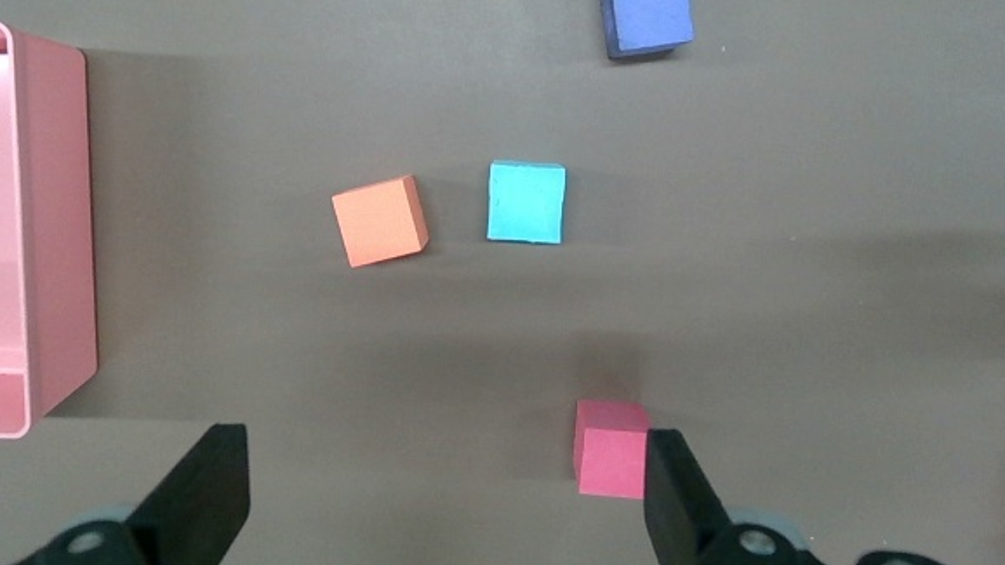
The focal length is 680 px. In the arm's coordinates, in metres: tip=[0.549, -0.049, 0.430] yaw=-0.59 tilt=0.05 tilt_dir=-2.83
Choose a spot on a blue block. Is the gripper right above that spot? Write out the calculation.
Blue block: pixel (527, 190)
Where the gripper would land: (494, 206)
Error right in the picture ≈ 0.026 m
Error up in the picture ≈ 0.013 m
Picture right, in the arm's axes = (cos(yaw), sin(yaw)) = (cos(-0.59), sin(-0.59)) = (0.831, -0.556)
Picture up, in the arm's axes = (-sin(yaw), cos(yaw)) = (0.556, 0.831)
Move = error right × picture right + error up × picture up = 0.026 × (0.831, -0.556) + 0.013 × (0.556, 0.831) = (0.029, -0.004) m
Goal = tip + move = (0.549, -0.049) + (0.029, -0.004) = (0.578, -0.053) m
Distance to move = √(0.029² + (-0.004)²) = 0.029 m
Lined up (within 0.02 m)? 0.029 ≥ 0.02, so no
